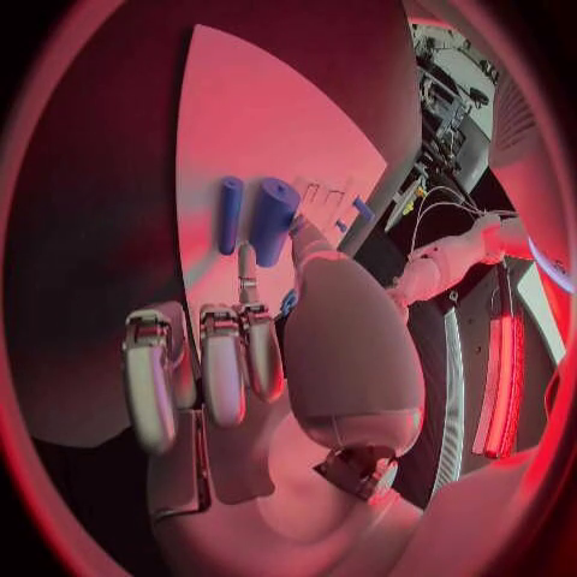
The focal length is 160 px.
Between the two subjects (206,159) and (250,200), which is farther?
(250,200)

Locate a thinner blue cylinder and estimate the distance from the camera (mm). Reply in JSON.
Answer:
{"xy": [230, 215], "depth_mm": 101}

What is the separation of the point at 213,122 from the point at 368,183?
1.004 ft

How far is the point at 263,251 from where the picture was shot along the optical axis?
0.464 ft

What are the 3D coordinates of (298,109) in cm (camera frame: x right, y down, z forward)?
(1.1, -10.5, 9.1)

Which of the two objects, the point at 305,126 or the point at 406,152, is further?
the point at 406,152

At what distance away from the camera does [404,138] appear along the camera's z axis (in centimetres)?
24.5

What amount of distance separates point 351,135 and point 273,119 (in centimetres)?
11.3

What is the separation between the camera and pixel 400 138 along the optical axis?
0.765 ft

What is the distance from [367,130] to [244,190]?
17.5 centimetres

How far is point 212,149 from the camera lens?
7.6 centimetres

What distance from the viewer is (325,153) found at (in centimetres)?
14.0

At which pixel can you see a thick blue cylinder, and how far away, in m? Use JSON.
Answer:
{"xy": [273, 219], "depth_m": 0.119}

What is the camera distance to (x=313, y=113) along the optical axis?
0.325 feet

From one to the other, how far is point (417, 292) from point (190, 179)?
46.2 centimetres

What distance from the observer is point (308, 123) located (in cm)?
10.3

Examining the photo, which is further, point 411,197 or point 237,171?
point 411,197

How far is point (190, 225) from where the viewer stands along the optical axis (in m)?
0.099

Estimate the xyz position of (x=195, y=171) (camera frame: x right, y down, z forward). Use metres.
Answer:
(-0.052, -0.056, 0.078)
